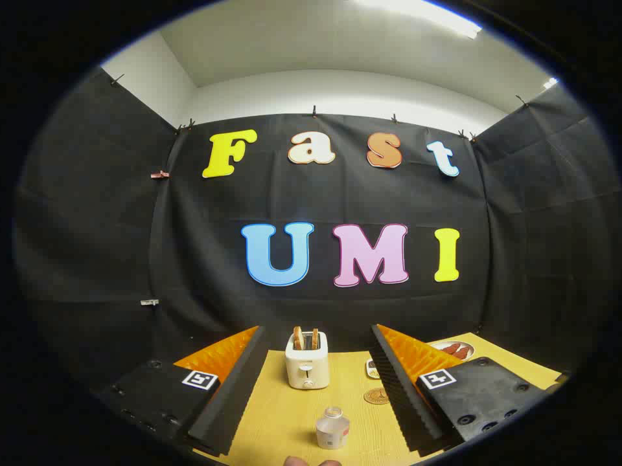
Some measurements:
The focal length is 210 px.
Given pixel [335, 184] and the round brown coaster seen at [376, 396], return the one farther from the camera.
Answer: pixel [335, 184]
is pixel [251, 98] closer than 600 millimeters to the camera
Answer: nope
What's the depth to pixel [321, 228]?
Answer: approx. 913 millimeters
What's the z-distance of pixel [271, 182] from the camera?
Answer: approx. 956 millimeters
